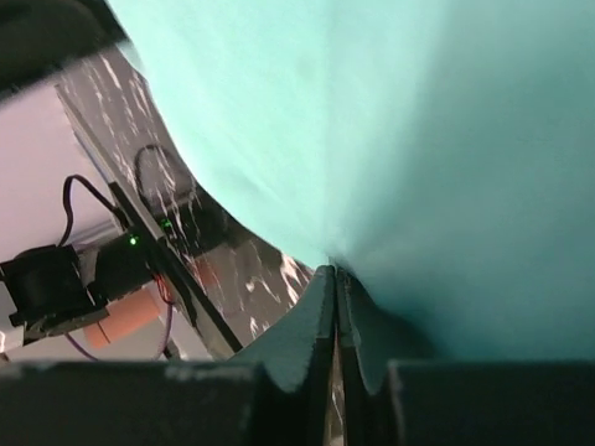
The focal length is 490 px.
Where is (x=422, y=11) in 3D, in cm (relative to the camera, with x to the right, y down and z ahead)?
(2.0, -3.5, 7.7)

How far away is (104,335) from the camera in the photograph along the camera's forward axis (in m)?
0.819

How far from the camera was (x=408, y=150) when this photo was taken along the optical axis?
9.3 centimetres

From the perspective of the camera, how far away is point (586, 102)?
63 millimetres

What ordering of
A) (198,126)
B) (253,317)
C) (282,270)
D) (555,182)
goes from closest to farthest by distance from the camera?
1. (555,182)
2. (198,126)
3. (282,270)
4. (253,317)

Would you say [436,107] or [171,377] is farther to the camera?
[436,107]

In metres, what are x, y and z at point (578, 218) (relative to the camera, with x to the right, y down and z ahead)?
(0.043, -0.001, 0.071)

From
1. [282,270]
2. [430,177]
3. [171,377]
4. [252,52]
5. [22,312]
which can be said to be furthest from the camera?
[22,312]

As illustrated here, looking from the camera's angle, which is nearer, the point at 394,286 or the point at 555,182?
the point at 555,182

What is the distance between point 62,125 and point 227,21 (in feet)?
2.397

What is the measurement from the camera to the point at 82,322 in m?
0.516

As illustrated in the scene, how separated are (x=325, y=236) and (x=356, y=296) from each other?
0.024 m

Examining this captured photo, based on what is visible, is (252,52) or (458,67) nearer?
(458,67)

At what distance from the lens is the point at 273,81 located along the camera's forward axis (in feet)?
0.377

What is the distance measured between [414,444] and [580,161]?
55 millimetres

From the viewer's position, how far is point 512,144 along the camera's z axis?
7.4 cm

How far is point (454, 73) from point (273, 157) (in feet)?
0.206

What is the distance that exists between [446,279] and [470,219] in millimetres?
18

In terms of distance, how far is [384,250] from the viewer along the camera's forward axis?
0.114m

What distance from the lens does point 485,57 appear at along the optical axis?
2.83 inches

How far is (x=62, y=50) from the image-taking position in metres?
0.176

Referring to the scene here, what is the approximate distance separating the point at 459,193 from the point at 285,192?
0.058m

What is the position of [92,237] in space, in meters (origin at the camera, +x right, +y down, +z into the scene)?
(-0.357, 0.024, 0.883)
